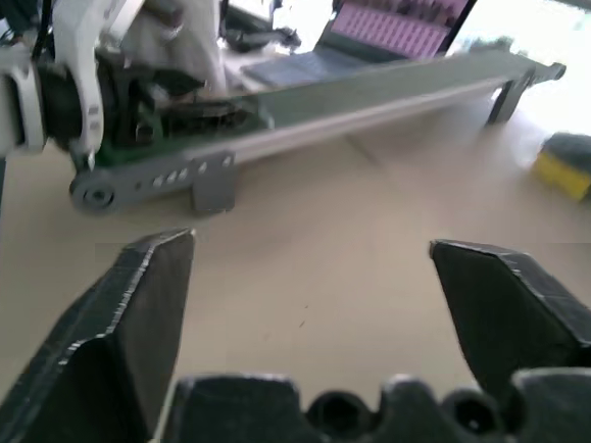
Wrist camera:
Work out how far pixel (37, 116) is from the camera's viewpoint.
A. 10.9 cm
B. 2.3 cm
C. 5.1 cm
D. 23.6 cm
D.
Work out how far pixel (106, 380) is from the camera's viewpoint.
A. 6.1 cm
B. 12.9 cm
A.
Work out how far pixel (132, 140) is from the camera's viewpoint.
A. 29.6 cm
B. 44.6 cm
A.
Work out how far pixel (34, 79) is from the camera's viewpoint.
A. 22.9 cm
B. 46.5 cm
A.
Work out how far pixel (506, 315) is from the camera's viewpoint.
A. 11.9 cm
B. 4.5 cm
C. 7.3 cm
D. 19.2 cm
C.
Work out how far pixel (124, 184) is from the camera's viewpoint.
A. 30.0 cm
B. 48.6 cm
A.
